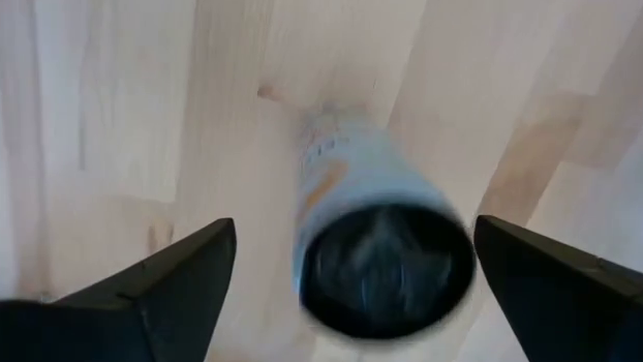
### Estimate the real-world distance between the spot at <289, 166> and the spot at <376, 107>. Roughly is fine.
8 centimeters.

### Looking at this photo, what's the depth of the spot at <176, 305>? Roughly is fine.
7 centimeters.

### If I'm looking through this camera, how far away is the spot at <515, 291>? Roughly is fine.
9 centimeters.

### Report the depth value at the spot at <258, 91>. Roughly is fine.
23 centimeters.

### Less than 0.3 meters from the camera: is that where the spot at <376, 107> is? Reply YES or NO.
YES.

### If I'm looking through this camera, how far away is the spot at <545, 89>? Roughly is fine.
24 centimeters.

